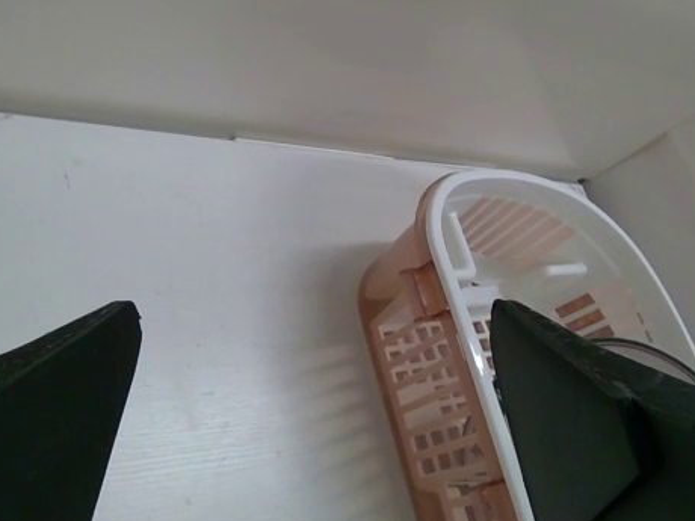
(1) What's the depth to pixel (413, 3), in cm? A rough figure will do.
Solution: 53 centimeters or so.
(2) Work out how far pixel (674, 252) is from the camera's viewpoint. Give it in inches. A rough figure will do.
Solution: It's 36 inches away.
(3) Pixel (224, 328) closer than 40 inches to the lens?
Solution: yes
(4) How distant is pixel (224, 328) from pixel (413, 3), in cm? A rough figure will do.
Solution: They're about 34 centimeters apart.
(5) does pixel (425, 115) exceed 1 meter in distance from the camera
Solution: no
